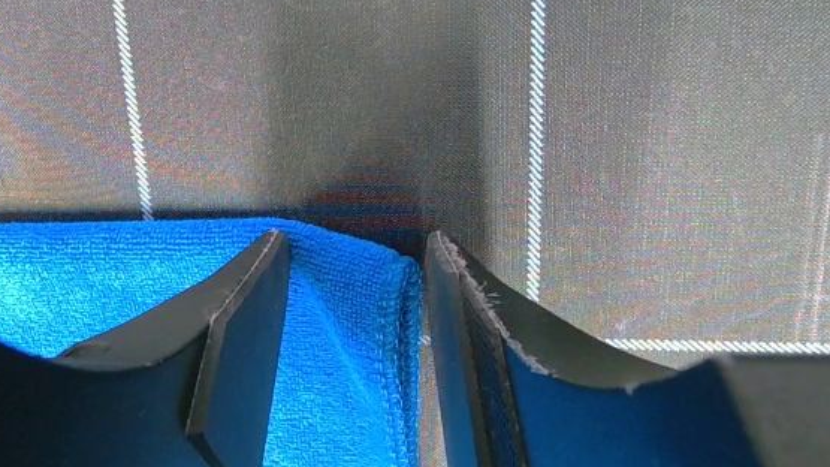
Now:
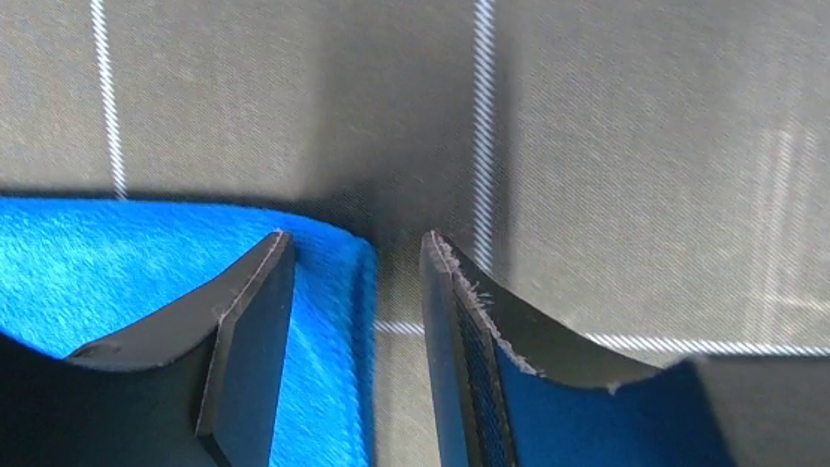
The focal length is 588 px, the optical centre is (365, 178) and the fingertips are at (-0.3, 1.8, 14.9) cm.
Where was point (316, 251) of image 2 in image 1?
[361, 271]
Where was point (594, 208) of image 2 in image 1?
[645, 214]
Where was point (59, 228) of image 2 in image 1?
[83, 253]
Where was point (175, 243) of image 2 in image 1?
[218, 261]
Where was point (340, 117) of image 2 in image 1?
[386, 128]
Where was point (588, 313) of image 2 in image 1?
[639, 319]
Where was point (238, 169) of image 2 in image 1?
[276, 184]
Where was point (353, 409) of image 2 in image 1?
[400, 432]
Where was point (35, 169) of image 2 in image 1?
[50, 190]
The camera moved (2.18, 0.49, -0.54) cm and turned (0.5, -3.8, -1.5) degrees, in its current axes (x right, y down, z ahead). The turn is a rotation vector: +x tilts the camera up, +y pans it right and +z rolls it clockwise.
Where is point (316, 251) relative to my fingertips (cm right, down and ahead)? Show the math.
In image 1: (361, 271)
Lens distortion: small
With the camera's turn undone = (361, 271) rotated by (-0.5, 3.8, 1.5) degrees = (398, 277)
Disparity in x = 398 - 316 = 82 px
Pixels from centre = 398 - 365 = 33 px
Depth = (focal length · move right - pixels from centre · move ahead) / disparity = (588 · 2.18 - 33 · (-0.54)) / 82 = (1281.84 - (-17.82)) / 82 = 1299.66 / 82 = 15.8 cm
Right of the camera = (x - centre x) · depth / focal length = (316 - 365) · 15.8 / 588 = -1.3 cm
Down from the camera = (y - centre y) · depth / focal length = (251 - 178) · 15.8 / 588 = 2.0 cm
Offset = (right, down, depth) - fingertips = (-1.3, 2.0, 15.8) - (-0.3, 1.8, 14.9) = (-1.0, 0.2, 0.9) cm
Would closing now pinch that exact spot? yes
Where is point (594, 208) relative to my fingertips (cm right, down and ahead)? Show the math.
In image 1: (645, 214)
Lens distortion: small
With the camera's turn undone = (645, 214) rotated by (-0.5, 3.8, 1.5) degrees = (694, 229)
Disparity in x = 694 - 594 = 100 px
Pixels from centre = 694 - 365 = 329 px
Depth = (focal length · move right - pixels from centre · move ahead) / disparity = (588 · 2.18 - 329 · (-0.54)) / 100 = (1281.84 - (-177.66)) / 100 = 1459.5 / 100 = 14.6 cm
Right of the camera = (x - centre x) · depth / focal length = (594 - 365) · 14.6 / 588 = 5.7 cm
Down from the camera = (y - centre y) · depth / focal length = (208 - 178) · 14.6 / 588 = 0.7 cm
Offset = (right, down, depth) - fingertips = (5.7, 0.7, 14.6) - (-0.3, 1.8, 14.9) = (6.0, -1.1, -0.3) cm
Would closing now pinch that exact spot? no
